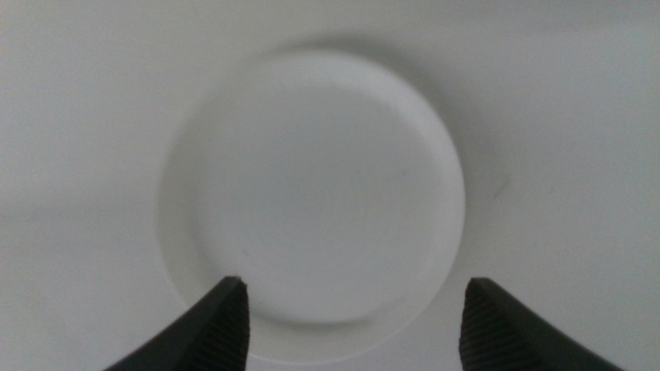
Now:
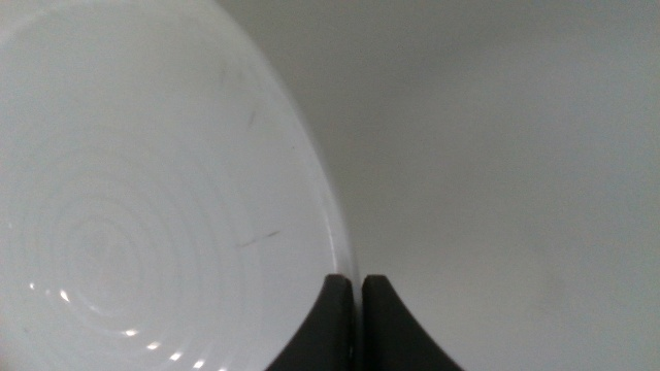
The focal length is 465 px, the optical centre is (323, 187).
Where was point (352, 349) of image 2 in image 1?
on the gripper
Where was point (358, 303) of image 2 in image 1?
on the gripper
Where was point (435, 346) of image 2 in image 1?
on the gripper
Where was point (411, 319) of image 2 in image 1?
on the gripper
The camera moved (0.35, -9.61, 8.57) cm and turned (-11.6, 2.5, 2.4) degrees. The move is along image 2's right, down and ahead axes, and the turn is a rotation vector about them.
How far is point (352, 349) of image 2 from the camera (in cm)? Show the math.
Match in image 1: it moves with the camera, so can't triangulate
Estimated depth: about 10.9 cm
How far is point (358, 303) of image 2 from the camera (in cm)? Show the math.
Match in image 1: it moves with the camera, so can't triangulate
Estimated depth: about 13.6 cm
